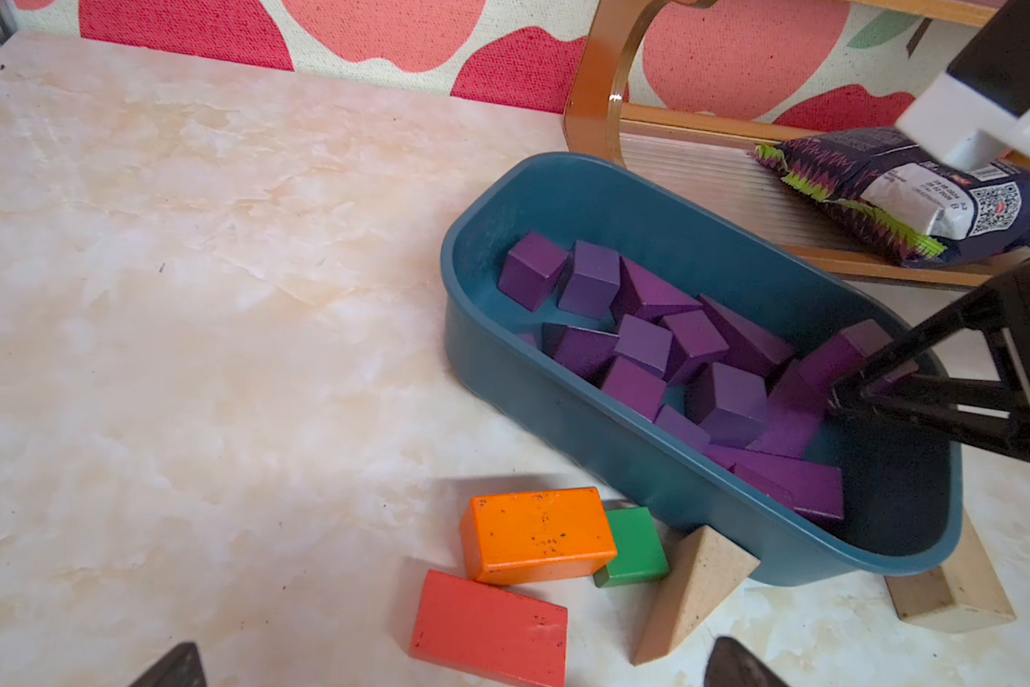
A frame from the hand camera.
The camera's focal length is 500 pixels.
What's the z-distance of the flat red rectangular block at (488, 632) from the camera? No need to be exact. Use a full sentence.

Along the camera's viewing axis, the flat red rectangular block at (488, 632) is 0.19 meters out.

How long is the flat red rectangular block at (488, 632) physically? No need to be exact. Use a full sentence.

The physical length of the flat red rectangular block at (488, 632) comes to roughly 0.06 meters.

